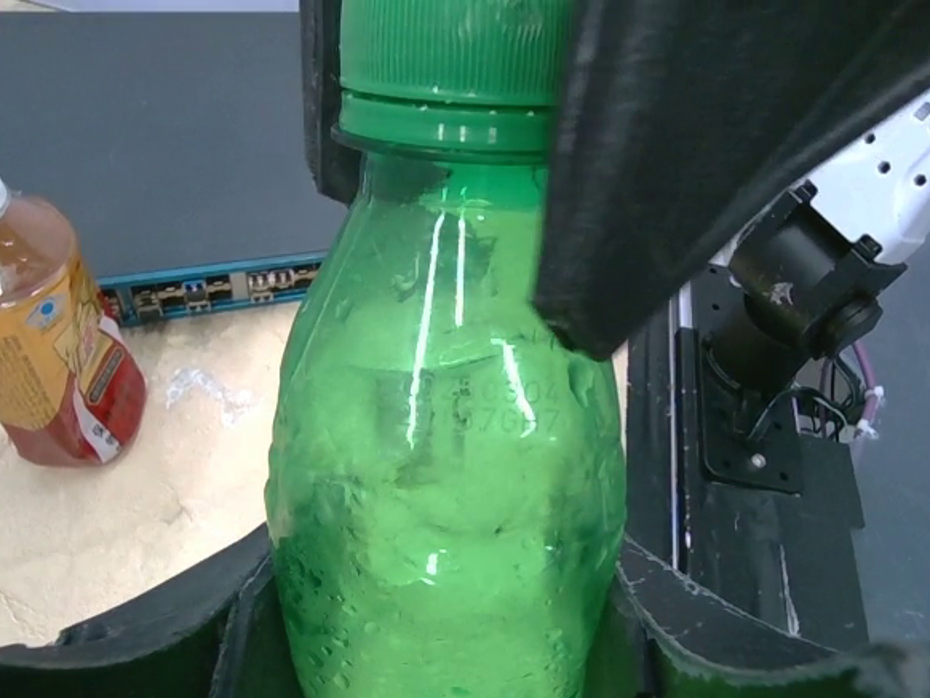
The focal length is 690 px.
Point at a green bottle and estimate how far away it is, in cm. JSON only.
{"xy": [446, 483], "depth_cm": 8.1}
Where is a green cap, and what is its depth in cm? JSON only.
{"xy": [451, 63], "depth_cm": 7.1}
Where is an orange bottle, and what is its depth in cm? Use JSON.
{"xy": [0, 283], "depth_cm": 27.2}
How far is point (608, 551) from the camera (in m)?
0.09
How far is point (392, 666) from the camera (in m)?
0.09
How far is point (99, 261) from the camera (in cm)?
40.9
